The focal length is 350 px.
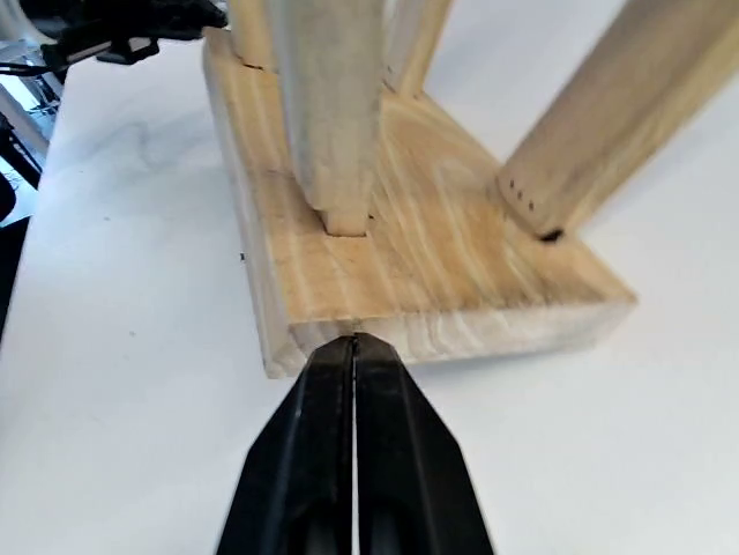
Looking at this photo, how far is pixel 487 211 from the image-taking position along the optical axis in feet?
0.509

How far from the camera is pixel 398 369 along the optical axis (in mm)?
74

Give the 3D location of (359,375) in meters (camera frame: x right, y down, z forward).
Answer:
(-0.001, 0.014, 0.074)

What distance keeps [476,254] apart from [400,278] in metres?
0.037

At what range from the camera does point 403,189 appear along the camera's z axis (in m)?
0.152

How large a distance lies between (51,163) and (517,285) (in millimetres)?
435

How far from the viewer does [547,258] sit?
0.142m

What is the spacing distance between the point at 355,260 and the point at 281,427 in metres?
0.065

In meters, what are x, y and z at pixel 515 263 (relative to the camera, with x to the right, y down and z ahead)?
(0.059, -0.018, 0.135)

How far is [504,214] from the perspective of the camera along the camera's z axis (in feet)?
0.511

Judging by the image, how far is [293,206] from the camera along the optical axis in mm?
128

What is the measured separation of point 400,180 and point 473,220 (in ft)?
0.122

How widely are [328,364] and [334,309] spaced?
0.026m

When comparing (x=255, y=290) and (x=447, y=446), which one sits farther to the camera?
(x=255, y=290)

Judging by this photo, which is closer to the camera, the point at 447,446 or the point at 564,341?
the point at 447,446

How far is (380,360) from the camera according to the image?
0.077m

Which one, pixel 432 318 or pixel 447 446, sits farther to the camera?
pixel 432 318

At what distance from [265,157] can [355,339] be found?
0.099 meters

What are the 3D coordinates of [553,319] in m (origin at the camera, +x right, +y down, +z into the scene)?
(0.070, 0.004, 0.128)

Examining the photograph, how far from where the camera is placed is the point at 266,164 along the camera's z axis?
142 mm

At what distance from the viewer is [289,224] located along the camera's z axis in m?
0.121
